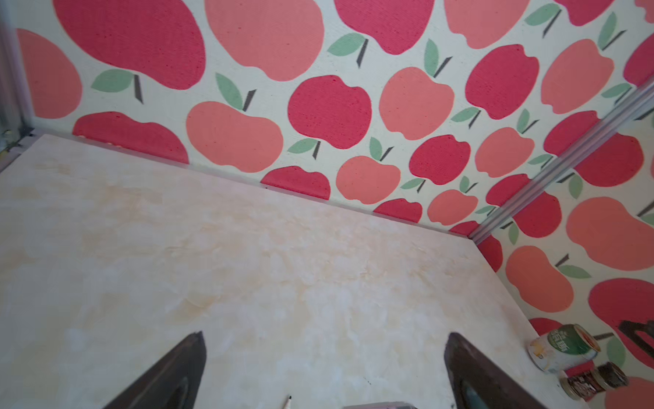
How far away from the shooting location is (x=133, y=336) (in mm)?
279

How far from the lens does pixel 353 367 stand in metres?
0.37

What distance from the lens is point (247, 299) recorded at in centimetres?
36.8

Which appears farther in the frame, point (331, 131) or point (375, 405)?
point (331, 131)

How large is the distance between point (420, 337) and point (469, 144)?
468mm

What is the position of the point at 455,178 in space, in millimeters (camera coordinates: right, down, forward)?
(374, -72, 726)

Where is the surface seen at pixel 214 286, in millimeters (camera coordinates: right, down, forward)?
(-164, 110, 357)

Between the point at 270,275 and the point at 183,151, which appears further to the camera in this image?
the point at 183,151

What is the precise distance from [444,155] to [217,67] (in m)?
0.57

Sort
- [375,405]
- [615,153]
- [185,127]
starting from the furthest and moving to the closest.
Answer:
[615,153] → [185,127] → [375,405]

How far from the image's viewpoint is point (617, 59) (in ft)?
1.92

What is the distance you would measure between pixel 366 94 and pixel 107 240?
1.617 ft

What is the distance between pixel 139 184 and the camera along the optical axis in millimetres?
409

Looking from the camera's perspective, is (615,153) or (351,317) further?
(615,153)

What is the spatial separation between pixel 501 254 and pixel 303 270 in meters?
0.75

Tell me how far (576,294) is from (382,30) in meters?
0.80

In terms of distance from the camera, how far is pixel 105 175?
0.39 meters

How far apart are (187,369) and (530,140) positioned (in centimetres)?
88.7

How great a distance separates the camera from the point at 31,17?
330mm

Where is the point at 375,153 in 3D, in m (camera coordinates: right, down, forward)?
(0.118, -0.118, 0.610)

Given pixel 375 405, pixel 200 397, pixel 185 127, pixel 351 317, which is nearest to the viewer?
pixel 200 397

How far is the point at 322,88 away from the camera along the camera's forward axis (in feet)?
1.58

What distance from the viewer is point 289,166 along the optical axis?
578 mm
